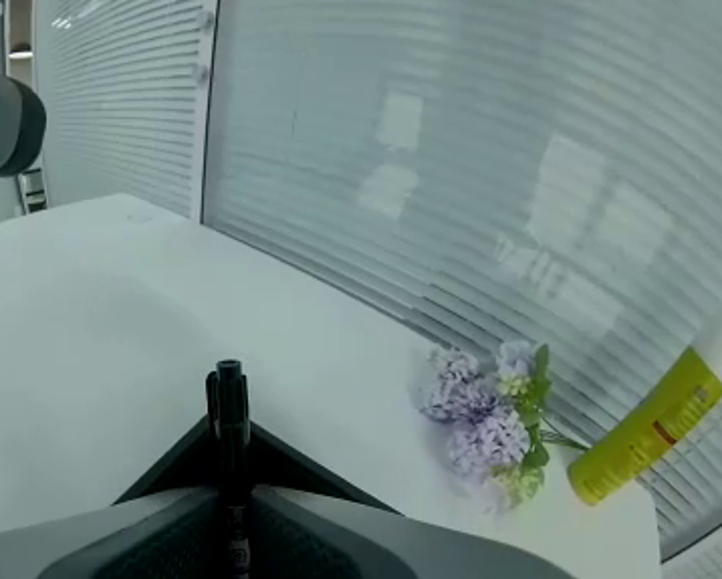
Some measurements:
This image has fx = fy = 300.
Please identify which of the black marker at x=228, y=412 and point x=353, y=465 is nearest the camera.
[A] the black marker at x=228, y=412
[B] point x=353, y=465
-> A
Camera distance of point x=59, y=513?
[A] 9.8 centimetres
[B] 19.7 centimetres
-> A
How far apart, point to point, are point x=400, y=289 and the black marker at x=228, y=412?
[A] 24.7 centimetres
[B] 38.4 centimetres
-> B
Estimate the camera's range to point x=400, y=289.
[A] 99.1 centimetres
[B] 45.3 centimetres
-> B
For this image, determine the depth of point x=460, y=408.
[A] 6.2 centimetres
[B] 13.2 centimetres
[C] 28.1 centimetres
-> C
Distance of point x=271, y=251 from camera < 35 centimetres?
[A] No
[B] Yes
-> A
